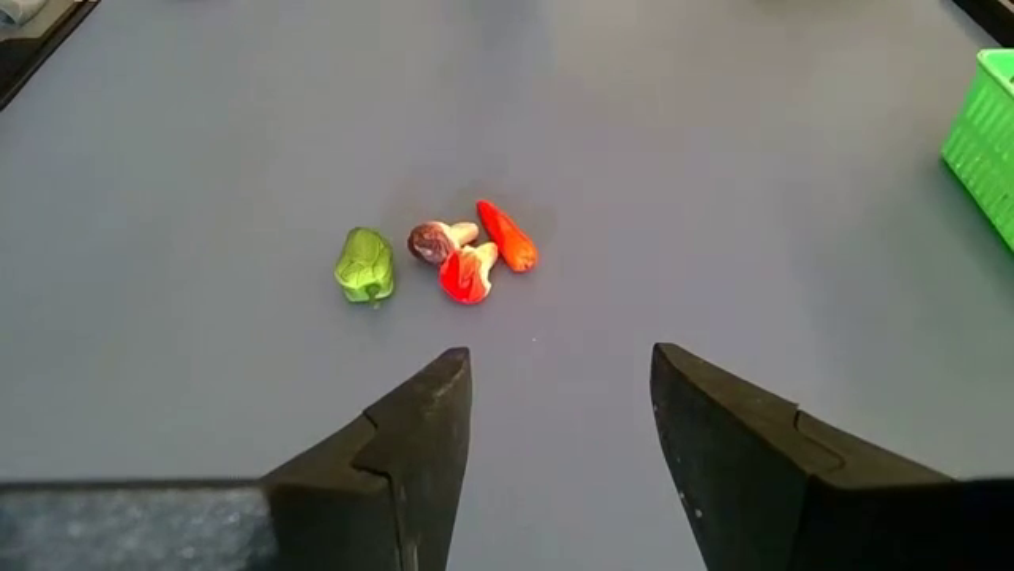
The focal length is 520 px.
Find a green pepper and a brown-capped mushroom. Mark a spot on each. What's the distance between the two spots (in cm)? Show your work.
Green pepper: pixel (365, 264), depth ≈ 24.2 cm
Brown-capped mushroom: pixel (434, 240), depth ≈ 25.1 cm
Difference in the image plane ≈ 3.4 cm
Depth difference = 25.1 - 24.2 = 0.9 cm
Total distance = sqrt(difference in the image plane^2 + depth difference^2) = sqrt(3.4^2 + 0.9^2) = 3.5 cm
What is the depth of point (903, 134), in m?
0.319
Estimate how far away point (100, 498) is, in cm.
3.5
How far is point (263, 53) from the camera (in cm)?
39.3
